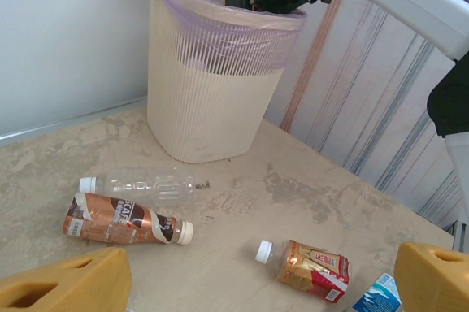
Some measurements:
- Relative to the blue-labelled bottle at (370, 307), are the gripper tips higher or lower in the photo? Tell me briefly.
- The gripper tips are higher in the photo.
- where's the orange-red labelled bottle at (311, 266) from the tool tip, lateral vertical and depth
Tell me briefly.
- Head 7.2 centimeters right, 26.9 centimeters down and 24.4 centimeters forward.
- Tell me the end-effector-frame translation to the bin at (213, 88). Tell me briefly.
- You'd move 7.5 centimeters left, 7.5 centimeters down and 43.3 centimeters forward.
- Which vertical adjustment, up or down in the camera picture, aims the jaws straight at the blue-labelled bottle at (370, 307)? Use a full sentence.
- Shift down, then it points at the blue-labelled bottle at (370, 307).
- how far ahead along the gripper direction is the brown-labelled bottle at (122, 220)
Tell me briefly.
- 25.1 centimeters.
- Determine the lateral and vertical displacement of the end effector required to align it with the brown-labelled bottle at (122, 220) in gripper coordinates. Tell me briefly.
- It's 17.6 centimeters left and 19.7 centimeters down.
